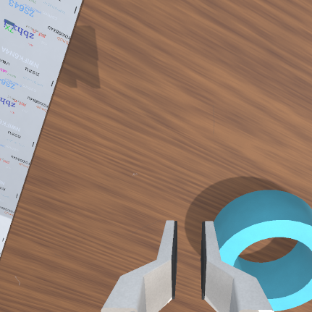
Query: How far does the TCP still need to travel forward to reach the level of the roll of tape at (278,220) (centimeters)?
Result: Around 9.3 cm to go.
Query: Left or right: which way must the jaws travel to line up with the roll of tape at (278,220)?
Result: Easy: right.
